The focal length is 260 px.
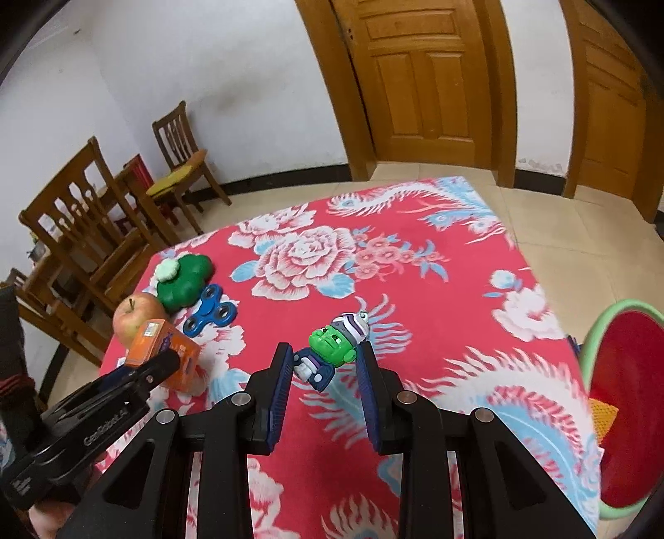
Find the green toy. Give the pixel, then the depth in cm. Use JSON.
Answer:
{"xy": [332, 346], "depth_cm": 11.9}

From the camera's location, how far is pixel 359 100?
1.253 metres

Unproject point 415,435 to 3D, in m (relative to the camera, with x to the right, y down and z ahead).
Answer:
(0.023, 0.040, 0.056)

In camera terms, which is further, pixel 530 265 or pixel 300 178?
pixel 300 178

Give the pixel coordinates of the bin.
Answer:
[623,373]

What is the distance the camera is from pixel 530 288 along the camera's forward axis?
0.173 m

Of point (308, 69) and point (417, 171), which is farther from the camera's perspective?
point (417, 171)

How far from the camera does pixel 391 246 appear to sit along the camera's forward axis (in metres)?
0.255

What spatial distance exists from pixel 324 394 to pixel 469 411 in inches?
4.08

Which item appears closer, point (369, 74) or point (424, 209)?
point (424, 209)

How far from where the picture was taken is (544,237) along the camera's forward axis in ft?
2.713

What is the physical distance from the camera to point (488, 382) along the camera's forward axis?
0.465ft

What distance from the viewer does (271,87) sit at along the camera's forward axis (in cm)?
113.5

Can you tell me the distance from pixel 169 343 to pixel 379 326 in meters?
0.167

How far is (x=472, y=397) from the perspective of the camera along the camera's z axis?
0.140 m

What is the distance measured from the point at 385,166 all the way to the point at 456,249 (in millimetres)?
1532

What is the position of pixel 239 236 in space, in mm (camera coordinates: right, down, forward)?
(-128, -70, 360)

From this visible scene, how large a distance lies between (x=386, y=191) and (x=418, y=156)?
140.6cm

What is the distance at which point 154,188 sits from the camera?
4.666ft
